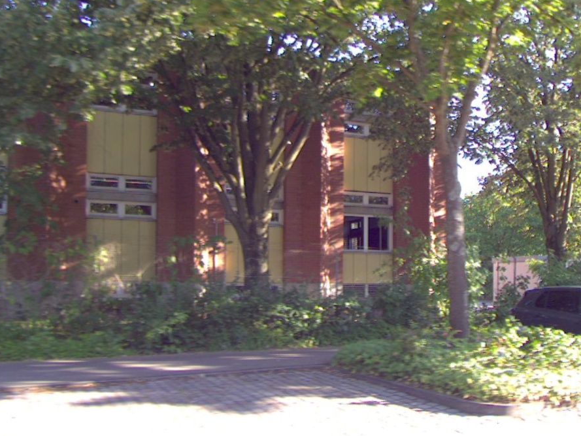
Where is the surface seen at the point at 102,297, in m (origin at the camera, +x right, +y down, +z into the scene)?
(-3.87, 1.59, 13.41)

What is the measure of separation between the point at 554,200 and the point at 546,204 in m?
0.35

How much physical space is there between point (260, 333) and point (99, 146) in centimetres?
1225

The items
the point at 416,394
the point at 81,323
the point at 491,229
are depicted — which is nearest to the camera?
the point at 416,394

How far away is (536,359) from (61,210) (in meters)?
17.6

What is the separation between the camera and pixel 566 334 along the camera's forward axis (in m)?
9.14

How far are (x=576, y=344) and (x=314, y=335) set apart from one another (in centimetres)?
600

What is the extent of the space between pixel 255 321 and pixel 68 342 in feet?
12.4

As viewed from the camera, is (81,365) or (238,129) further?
(238,129)

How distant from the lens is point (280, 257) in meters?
24.9

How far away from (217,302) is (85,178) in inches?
456

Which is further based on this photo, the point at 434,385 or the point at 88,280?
the point at 88,280

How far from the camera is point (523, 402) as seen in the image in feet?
24.7

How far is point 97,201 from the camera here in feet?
90.6

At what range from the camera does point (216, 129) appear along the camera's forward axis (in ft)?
57.7

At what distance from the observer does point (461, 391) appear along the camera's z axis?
7964mm

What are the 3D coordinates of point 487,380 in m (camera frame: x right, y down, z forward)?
(2.45, 1.93, 7.76)

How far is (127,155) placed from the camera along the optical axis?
2330cm

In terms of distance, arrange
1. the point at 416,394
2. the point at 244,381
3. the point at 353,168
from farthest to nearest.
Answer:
the point at 353,168, the point at 244,381, the point at 416,394

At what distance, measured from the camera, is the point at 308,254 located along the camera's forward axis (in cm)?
2462

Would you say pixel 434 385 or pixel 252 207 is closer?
pixel 434 385

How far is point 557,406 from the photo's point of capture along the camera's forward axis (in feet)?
25.2

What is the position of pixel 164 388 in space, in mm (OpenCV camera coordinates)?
(-1670, 2173, 8476)
